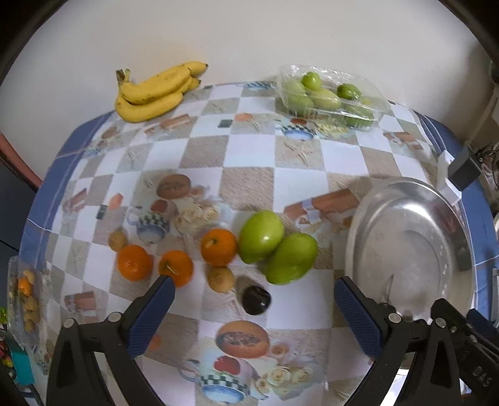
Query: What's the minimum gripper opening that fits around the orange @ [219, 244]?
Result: 3.4 centimeters.
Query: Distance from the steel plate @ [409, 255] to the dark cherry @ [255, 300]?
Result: 19.6 centimeters.
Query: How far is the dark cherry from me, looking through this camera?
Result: 15.9 centimeters.
